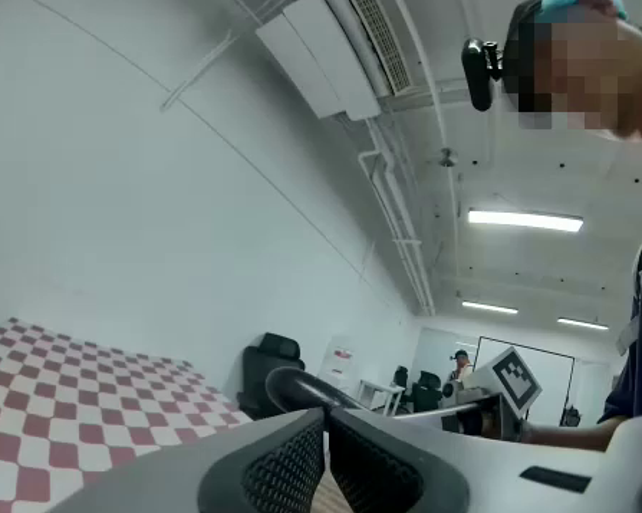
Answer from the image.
Is it the spot at (349, 180) or the spot at (204, 168) that's farther from the camera?
A. the spot at (204, 168) B. the spot at (349, 180)
Answer:
B
Is it the spot at (306, 186) or the spot at (151, 270) that's farther from the camera?
A. the spot at (306, 186) B. the spot at (151, 270)
Answer:
A
Is it the spot at (478, 232) or the spot at (287, 220) that's farther from the camera?
A. the spot at (478, 232) B. the spot at (287, 220)
Answer:
A
How far does the camera sit from the spot at (168, 199)?
A. 0.9 m B. 0.6 m C. 0.4 m
Answer:
A
How far do you reckon the spot at (151, 270) is from the spot at (349, 180)?
A. 3.6 m B. 0.4 m C. 1.7 m D. 0.8 m
Answer:
C
Between the spot at (204, 168) and the spot at (478, 232), what's the distance?
A. 7.1 m B. 2.8 m C. 4.5 m
Answer:
B
